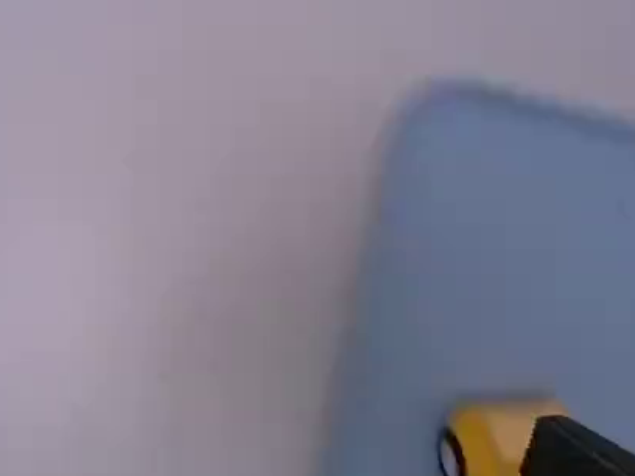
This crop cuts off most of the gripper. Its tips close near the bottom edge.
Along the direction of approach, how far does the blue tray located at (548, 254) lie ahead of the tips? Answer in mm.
214 millimeters
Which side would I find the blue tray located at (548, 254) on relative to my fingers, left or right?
right
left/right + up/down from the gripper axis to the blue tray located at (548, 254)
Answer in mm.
165 millimeters right, then 78 millimeters down
